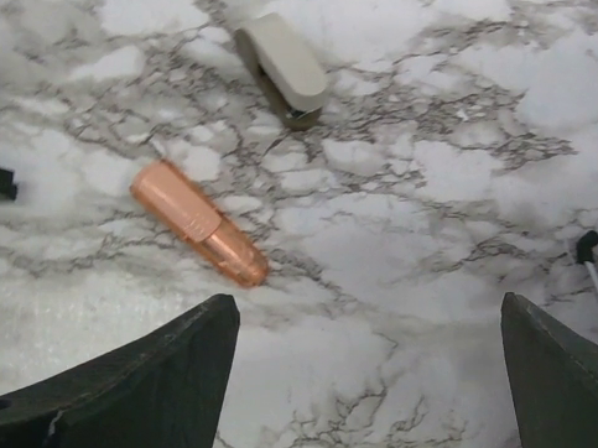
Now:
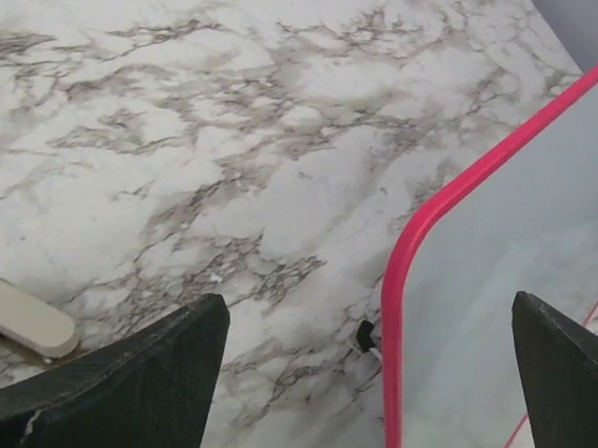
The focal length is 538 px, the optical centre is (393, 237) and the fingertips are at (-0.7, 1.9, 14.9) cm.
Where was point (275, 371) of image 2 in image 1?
[481, 234]
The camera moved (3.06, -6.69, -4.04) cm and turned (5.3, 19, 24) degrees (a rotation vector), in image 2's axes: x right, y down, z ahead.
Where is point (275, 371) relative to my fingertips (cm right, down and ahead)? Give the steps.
Match in image 1: (481, 234)
Lens distortion: small
Without the rotation = (481, 234) rotated by (-5.3, -19, -24) degrees = (308, 284)
Disparity in y = 284 − 371 = -87 px
Pixels from centre = 284 − 237 = 47 px
Depth = (focal length × move down − pixels from centre × move ahead) / disparity = (538 × (-6.69) − 47 × (-4.04)) / (-87) = (-3599.22 − (-189.88)) / (-87) = -3409.34 / (-87) = 39.2 cm
Right of the camera = (x − centre x) × depth / focal length = (275 − 393) × 39.2 / 538 = -8.6 cm
Down from the camera = (y − centre y) × depth / focal length = (371 − 237) × 39.2 / 538 = 9.8 cm
From the fingertips = (right, down, depth) − fingertips = (-8.6, 9.8, 39.2) − (-0.7, 1.9, 14.9) = (-7.9, 7.9, 24.3) cm
If I closed now, would that point be between the fingertips? no
